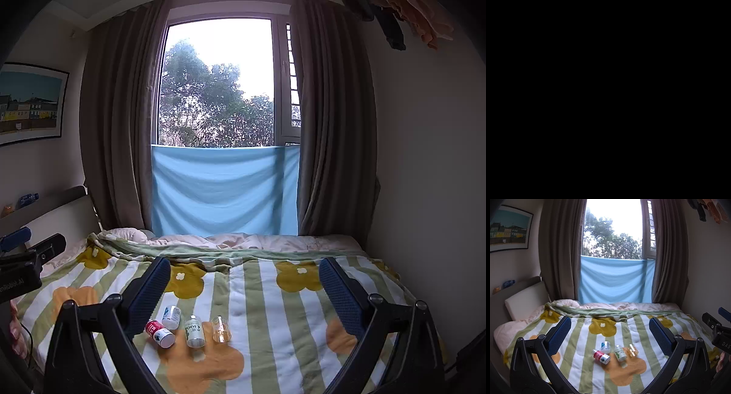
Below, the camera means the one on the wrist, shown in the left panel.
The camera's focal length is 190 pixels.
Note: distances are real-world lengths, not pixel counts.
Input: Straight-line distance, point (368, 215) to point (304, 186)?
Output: Approx. 0.516 m
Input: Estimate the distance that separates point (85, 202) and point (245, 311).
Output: Approx. 1.256 m
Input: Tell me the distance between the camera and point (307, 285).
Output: Approx. 0.691 m
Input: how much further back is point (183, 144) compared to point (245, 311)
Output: Approx. 0.564 m
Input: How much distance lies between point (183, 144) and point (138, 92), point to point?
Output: Approx. 0.488 m
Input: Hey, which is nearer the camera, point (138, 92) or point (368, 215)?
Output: Point (138, 92)
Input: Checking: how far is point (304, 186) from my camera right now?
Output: Approx. 1.107 m
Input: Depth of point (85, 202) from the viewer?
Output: Approx. 0.971 m
